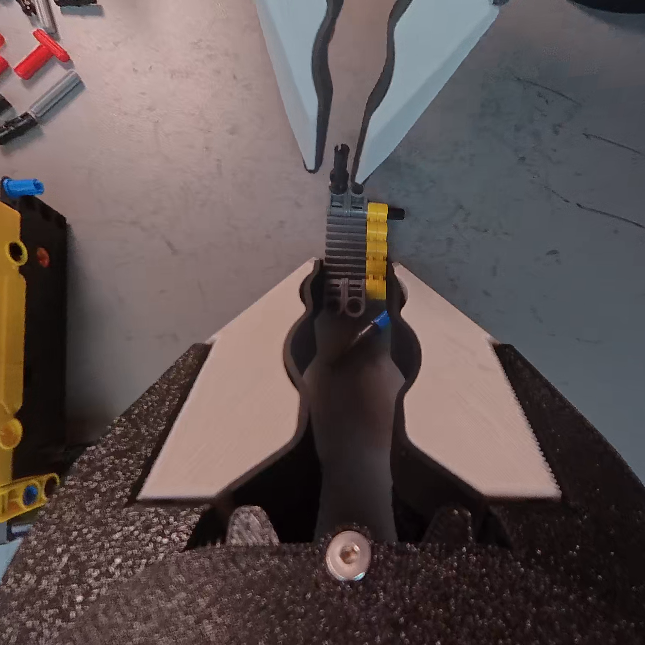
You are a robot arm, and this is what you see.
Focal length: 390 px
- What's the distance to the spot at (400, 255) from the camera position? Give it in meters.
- Roughly 0.156 metres.
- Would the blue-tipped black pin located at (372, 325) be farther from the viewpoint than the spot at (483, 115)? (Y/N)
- N.
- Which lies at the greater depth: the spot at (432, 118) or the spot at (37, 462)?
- The spot at (432, 118).
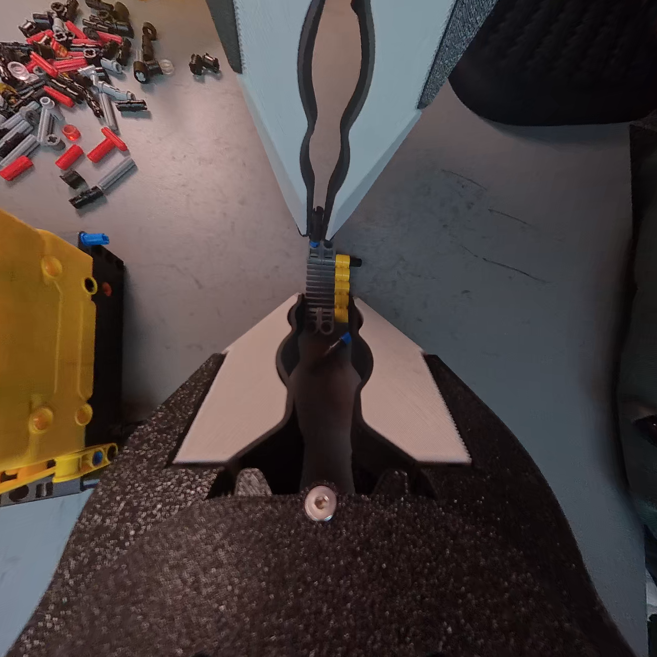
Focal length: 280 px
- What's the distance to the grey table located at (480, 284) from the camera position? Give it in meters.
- Roughly 0.170 metres.
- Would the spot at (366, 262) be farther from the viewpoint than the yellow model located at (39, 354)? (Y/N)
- Y.
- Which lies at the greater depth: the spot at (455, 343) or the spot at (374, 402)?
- The spot at (455, 343).
